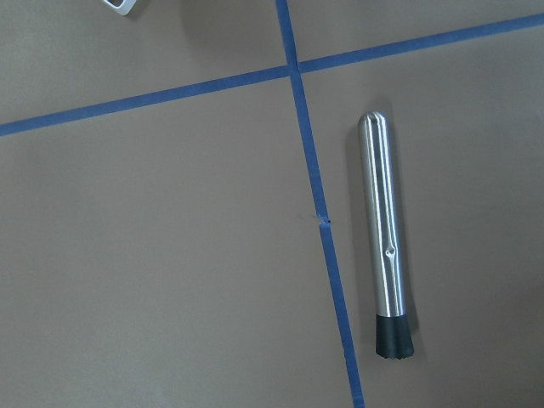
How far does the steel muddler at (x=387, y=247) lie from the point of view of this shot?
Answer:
The steel muddler at (x=387, y=247) sits about 33.6 cm away.
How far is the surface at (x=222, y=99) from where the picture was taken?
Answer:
Estimated at 34.7 cm.
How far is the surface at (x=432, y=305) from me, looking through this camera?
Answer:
Maybe 35.5 cm.
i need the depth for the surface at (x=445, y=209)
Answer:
The surface at (x=445, y=209) sits about 35.0 cm away.
